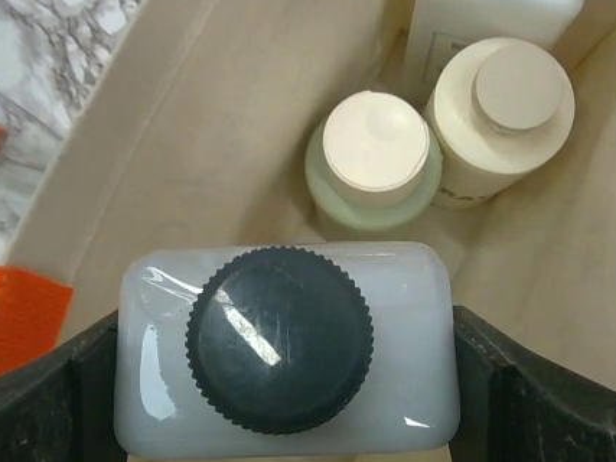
Has the white dark-capped bottle at (280, 337) got more than 6 centimeters of space between it and the camera? (Y/N) Y.
Tell me how far into the scene point (436, 283) sits, measured from the camera. About 12.2 centimeters.
For the log: distance between point (406, 292) and the white dark-capped bottle at (280, 337)? About 3.2 centimeters.
How far into the scene is point (381, 162), counting from the camera? About 25.0 centimeters.
How much distance lies between point (293, 70) and point (244, 134), point to point? About 4.0 centimeters.
